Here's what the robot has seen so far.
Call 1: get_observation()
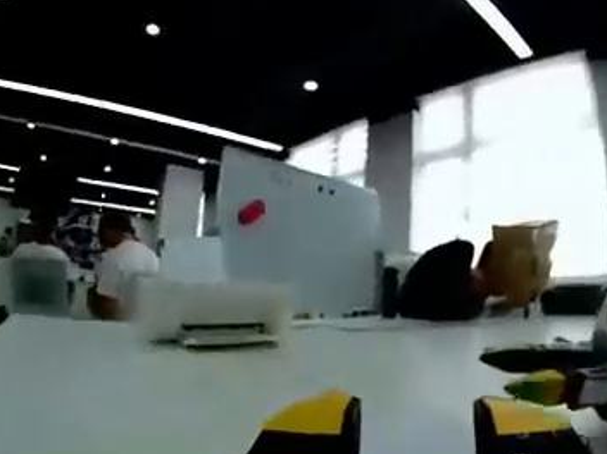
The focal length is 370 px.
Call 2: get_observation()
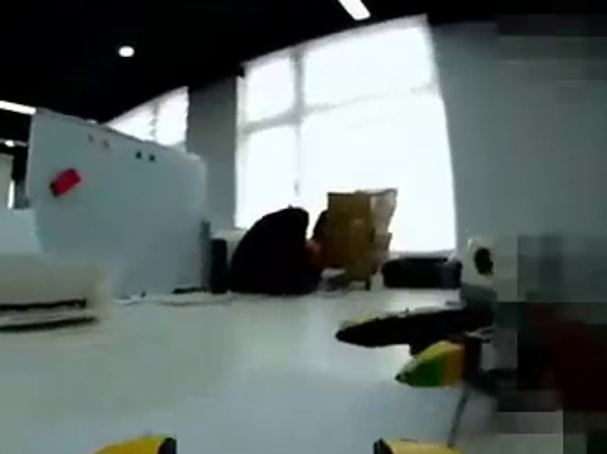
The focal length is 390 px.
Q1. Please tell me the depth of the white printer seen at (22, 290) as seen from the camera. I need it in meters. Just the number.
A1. 0.64

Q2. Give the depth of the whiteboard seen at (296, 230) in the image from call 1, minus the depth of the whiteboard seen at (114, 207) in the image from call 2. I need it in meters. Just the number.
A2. 0.21

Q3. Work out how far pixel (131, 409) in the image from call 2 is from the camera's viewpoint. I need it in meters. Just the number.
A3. 0.28

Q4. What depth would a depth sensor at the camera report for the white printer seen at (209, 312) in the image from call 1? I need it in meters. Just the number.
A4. 0.88

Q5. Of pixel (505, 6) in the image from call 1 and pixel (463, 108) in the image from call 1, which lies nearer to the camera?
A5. pixel (505, 6) in the image from call 1

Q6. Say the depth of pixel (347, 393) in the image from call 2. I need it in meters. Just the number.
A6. 0.35

